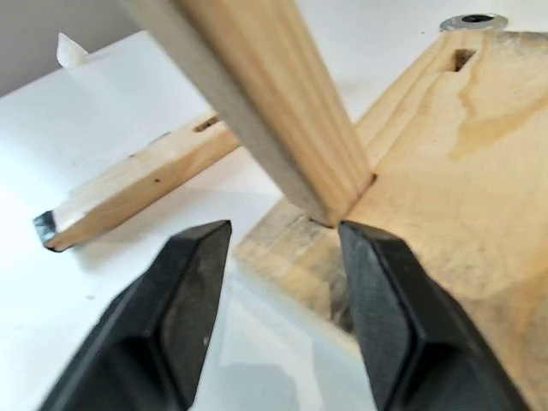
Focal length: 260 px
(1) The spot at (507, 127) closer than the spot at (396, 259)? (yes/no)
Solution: no
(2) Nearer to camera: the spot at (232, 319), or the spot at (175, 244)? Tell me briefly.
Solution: Looks like the spot at (175, 244).
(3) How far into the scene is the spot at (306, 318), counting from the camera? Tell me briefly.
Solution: Somewhere near 9.9 cm.
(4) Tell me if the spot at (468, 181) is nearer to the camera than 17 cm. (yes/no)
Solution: yes
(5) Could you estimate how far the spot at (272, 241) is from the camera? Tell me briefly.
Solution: Approximately 11.6 cm.
